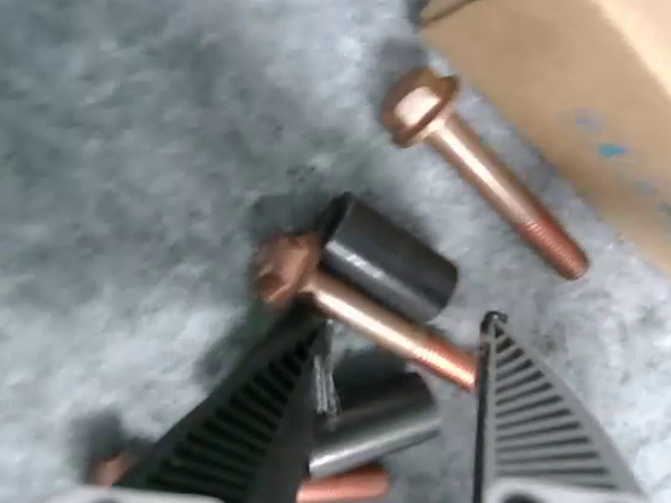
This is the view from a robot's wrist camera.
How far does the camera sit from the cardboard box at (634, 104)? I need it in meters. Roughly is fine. about 0.10 m
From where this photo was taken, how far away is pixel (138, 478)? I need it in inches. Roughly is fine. about 3 in
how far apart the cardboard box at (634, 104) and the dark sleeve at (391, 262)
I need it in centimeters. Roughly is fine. about 6 cm
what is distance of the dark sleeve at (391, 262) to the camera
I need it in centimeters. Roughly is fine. about 12 cm
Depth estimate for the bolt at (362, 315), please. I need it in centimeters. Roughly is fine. about 13 cm
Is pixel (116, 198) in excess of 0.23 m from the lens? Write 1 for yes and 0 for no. 0
